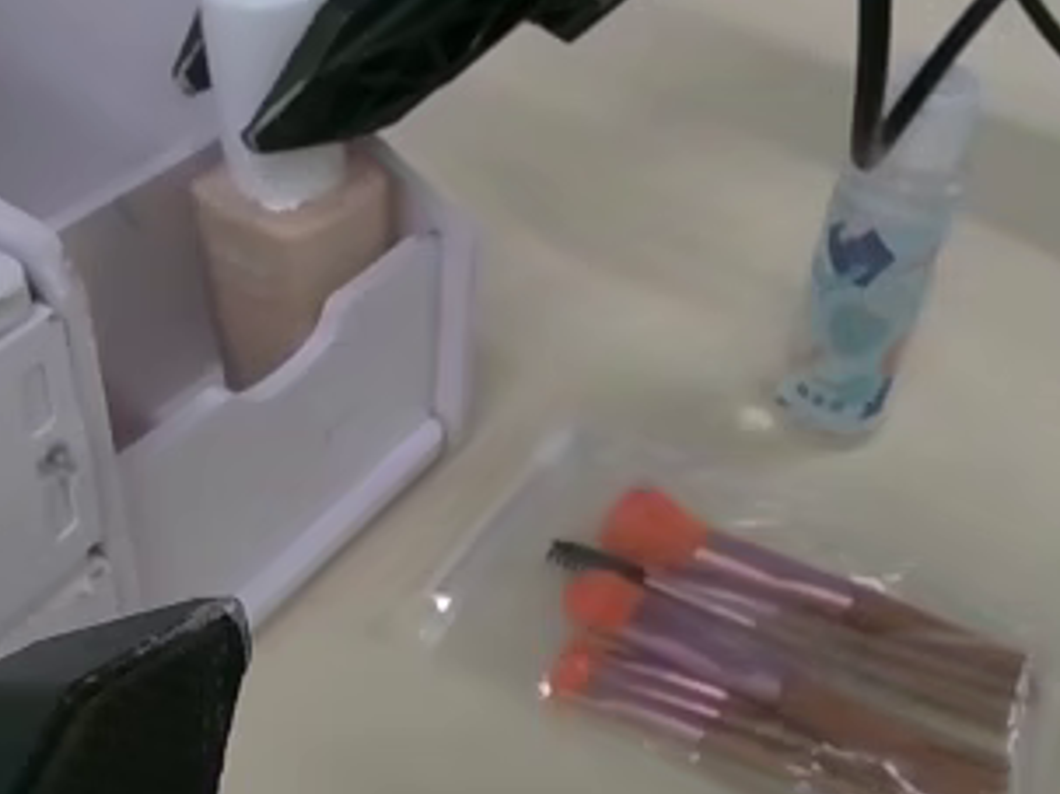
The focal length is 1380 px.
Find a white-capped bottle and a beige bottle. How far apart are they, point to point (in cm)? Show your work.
White-capped bottle: pixel (886, 225), depth ≈ 33.3 cm
Beige bottle: pixel (295, 225), depth ≈ 28.8 cm
Gap across the image ≈ 13.4 cm
Depth gap = 33.3 − 28.8 = 4.5 cm
Distance = √(gap across the image² + depth gap²) = √(13.4² + 4.5²) = 14.1 cm
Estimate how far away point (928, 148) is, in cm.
31.9
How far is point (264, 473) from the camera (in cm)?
28.4
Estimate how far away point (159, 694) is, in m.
0.082
